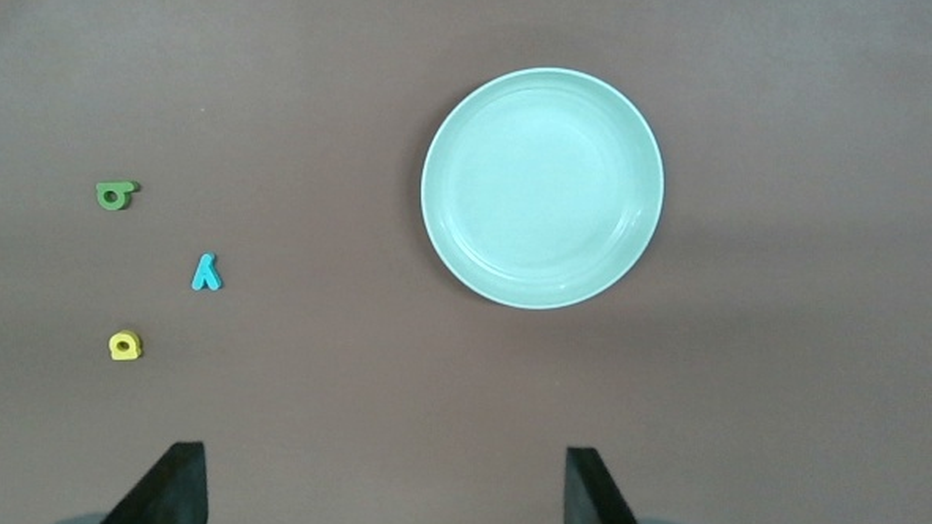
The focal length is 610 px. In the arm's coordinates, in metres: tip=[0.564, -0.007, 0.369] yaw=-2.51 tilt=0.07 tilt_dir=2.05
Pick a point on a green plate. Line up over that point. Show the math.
Green plate: at (543, 188)
Going straight down, the gripper lands at: (419, 226)
Offset right in the picture ≈ 0.107 m
Offset up in the picture ≈ 0.032 m
Picture right, in the arm's axes = (cos(yaw), sin(yaw)) = (cos(-2.51), sin(-2.51)) = (-0.807, -0.590)
Picture up, in the arm's axes = (-sin(yaw), cos(yaw)) = (0.590, -0.807)
Move = offset right × picture right + offset up × picture up = 0.107 × (-0.807, -0.590) + 0.032 × (0.590, -0.807) = (-0.067, -0.089) m
Goal = tip + move = (0.564, -0.007) + (-0.067, -0.089) = (0.497, -0.096) m
Distance to move = √((-0.067)² + (-0.089)²) = 0.111 m
Lined up to begin with (within 0.02 m)? 0.111 ≥ 0.02, so no
